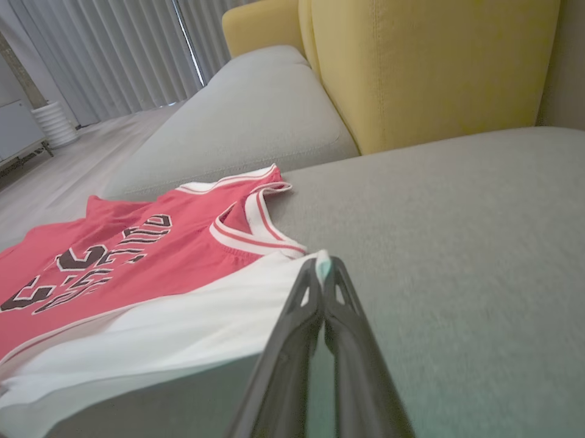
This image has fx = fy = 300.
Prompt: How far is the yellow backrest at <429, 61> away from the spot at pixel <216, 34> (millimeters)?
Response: 3469 mm

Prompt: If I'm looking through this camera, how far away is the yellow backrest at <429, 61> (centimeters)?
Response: 45.0 cm

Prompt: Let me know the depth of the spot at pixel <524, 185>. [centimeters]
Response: 26.6 cm

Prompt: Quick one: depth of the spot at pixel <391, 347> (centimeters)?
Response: 17.0 cm

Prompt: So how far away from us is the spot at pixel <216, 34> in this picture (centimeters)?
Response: 332.2 cm

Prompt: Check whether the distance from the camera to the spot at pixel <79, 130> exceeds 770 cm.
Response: no

